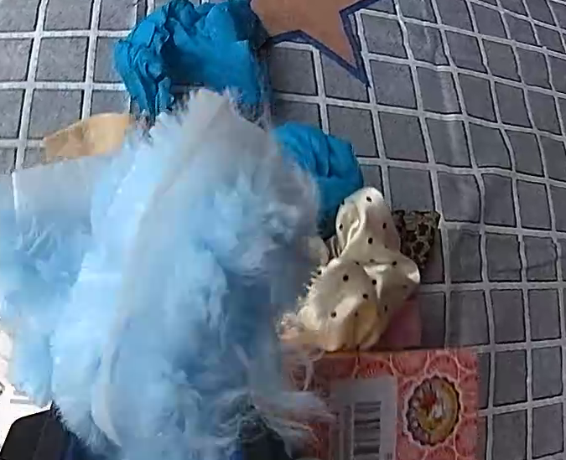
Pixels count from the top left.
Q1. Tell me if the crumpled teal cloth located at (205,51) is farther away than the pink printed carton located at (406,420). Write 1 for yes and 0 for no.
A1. 1

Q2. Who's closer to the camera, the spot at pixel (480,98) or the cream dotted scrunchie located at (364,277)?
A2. the cream dotted scrunchie located at (364,277)

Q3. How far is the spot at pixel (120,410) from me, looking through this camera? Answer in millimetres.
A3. approximately 81 millimetres

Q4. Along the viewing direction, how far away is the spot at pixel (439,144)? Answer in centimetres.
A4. approximately 35.8 centimetres

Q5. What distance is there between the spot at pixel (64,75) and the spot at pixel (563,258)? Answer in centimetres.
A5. approximately 38.9 centimetres

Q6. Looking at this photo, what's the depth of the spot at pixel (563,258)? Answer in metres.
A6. approximately 0.366 metres

